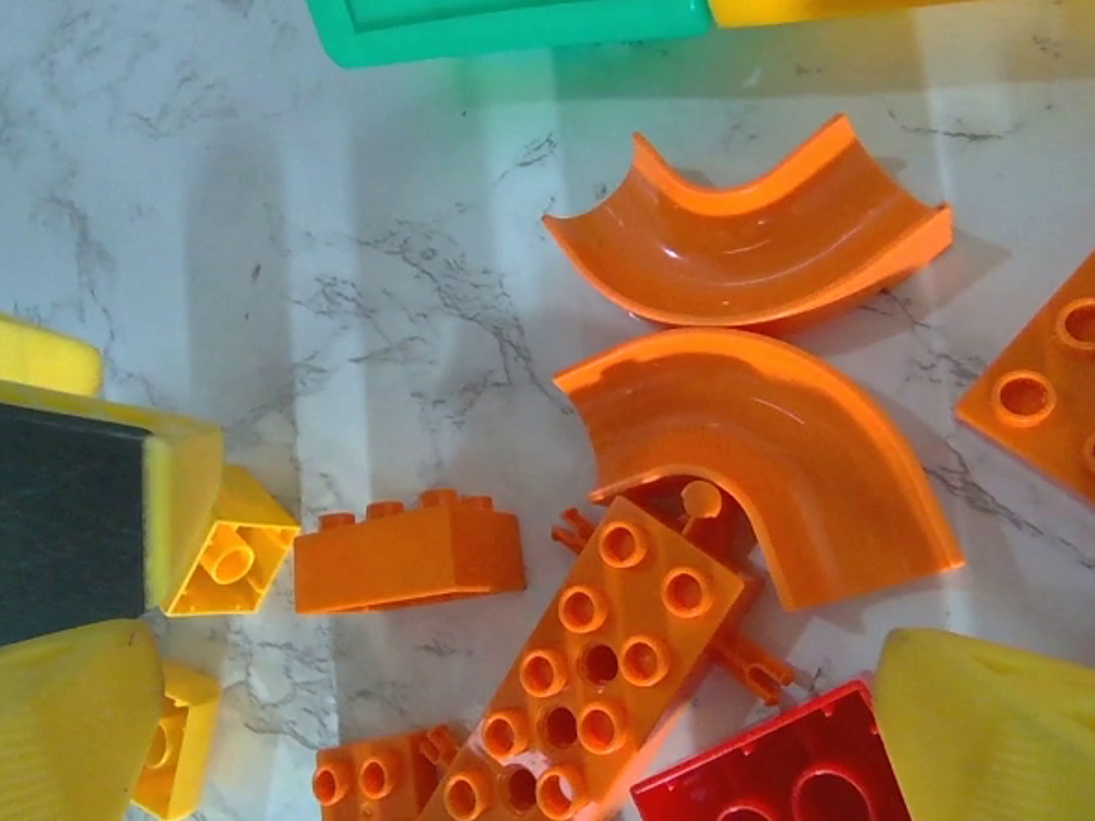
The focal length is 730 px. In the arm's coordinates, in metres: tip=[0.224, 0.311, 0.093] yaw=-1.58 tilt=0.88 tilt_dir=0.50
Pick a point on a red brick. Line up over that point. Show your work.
Red brick: pixel (783, 775)
Going straight down, the gripper lands at: (672, 647)
Offset right in the image ≈ 0.019 m
Offset up in the image ≈ -0.020 m
Image right, in the arm's axes = (cos(yaw), sin(yaw)) = (cos(-1.58), sin(-1.58)) = (-0.009, -1.000)
Image up, in the arm's axes = (-sin(yaw), cos(yaw)) = (1.000, -0.009)
Move = offset right × image right + offset up × image up = 0.019 × (-0.009, -1.000) + (-0.020) × (1.000, -0.009) = (-0.020, -0.019) m
Goal = tip + move = (0.224, 0.311) + (-0.020, -0.019) = (0.204, 0.292) m
Distance to move = √((-0.020)² + (-0.019)²) = 0.028 m
Already lined up (within 0.02 m)? 0.028 ≥ 0.02, so no
